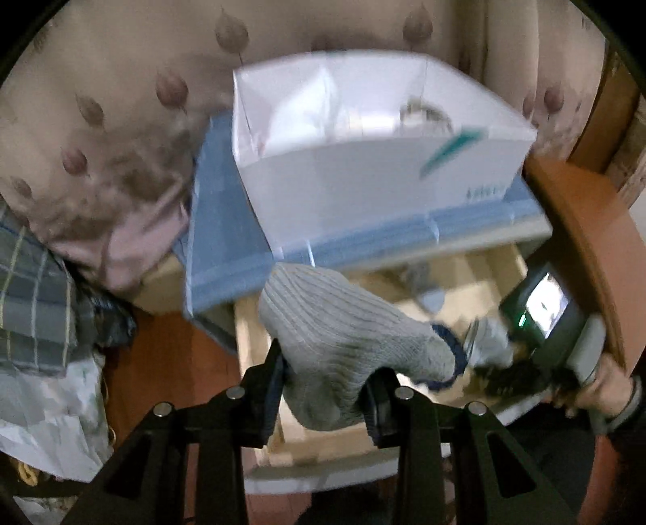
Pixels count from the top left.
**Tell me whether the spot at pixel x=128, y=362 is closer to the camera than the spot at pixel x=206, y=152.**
No

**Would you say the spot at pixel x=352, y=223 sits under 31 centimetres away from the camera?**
Yes

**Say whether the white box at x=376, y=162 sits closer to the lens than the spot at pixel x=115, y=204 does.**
Yes

